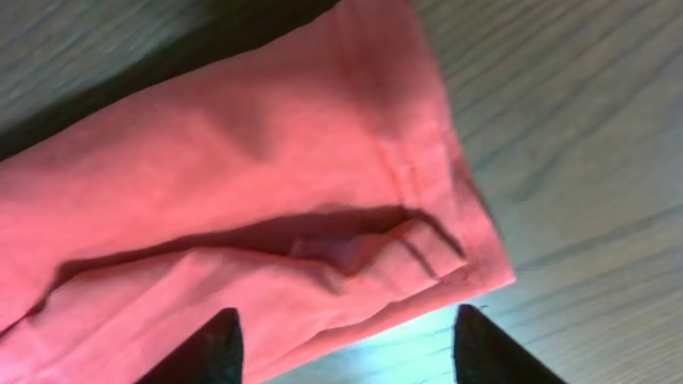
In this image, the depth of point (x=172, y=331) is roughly one hundred fifty-eight millimetres.
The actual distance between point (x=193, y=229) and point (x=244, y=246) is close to nineteen millimetres.
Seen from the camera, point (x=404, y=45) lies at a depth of one hundred twenty-six millimetres.
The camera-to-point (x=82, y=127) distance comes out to one hundred thirty-three millimetres.
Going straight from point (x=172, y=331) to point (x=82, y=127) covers seventy-seven millimetres.
